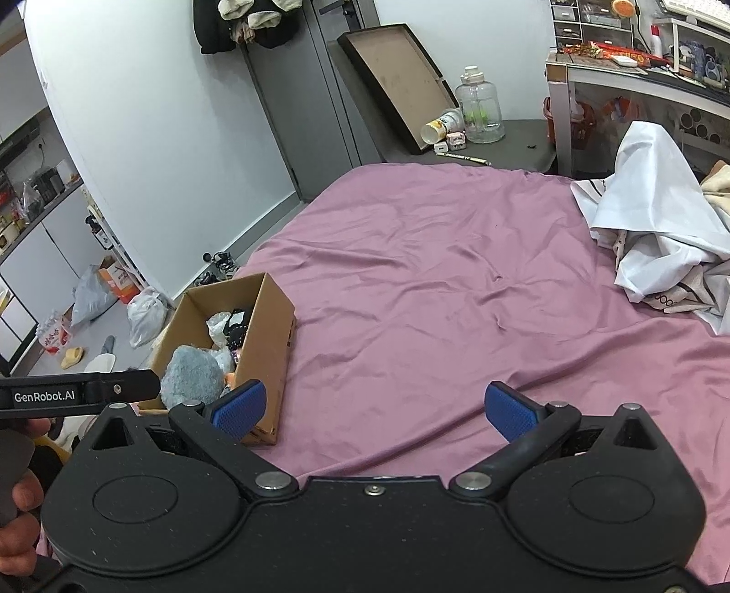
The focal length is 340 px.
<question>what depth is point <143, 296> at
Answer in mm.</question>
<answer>1329 millimeters</answer>
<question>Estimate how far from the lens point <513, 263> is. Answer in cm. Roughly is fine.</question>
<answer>44 centimeters</answer>
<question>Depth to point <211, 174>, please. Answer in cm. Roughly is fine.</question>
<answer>139 centimeters</answer>
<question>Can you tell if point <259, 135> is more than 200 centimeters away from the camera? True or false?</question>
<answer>false</answer>
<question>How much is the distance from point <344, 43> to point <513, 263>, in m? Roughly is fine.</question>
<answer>0.75 meters</answer>
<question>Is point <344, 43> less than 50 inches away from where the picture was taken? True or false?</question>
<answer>true</answer>
